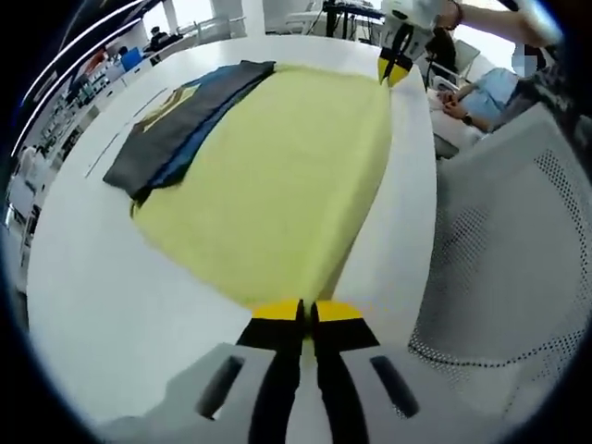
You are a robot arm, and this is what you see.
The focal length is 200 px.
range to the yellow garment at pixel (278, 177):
6.6 inches
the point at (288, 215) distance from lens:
6.0 inches
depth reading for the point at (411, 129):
8.1 inches
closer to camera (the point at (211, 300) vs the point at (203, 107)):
the point at (211, 300)
